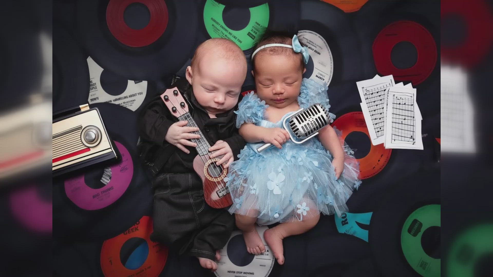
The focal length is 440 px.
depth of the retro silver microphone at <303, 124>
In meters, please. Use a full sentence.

Looking through the camera, the retro silver microphone at <303, 124> is about 0.737 m away.

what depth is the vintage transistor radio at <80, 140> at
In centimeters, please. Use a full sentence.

Measured from the camera, the vintage transistor radio at <80, 140> is 78.6 cm away.

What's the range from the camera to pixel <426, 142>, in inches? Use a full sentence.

The camera sees pixel <426, 142> at a depth of 33.0 in.

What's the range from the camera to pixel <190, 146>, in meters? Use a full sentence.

The distance between the lens and pixel <190, 146> is 0.766 m.

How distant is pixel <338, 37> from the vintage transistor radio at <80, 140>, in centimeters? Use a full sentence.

The 3D distance between the vintage transistor radio at <80, 140> and pixel <338, 37> comes to 51.1 cm.

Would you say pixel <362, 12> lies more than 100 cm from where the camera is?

nope

